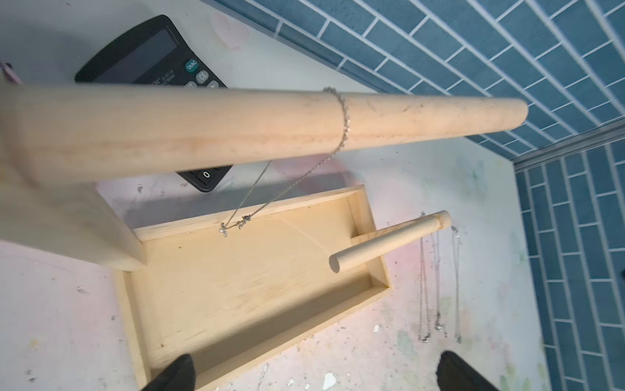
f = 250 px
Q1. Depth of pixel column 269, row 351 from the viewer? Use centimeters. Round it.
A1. 25

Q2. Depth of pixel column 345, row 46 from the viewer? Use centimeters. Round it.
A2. 43

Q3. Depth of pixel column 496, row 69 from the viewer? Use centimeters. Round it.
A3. 47

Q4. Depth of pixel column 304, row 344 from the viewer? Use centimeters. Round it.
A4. 30

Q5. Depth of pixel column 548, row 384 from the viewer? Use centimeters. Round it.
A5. 55

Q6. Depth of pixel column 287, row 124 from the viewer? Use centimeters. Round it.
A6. 7

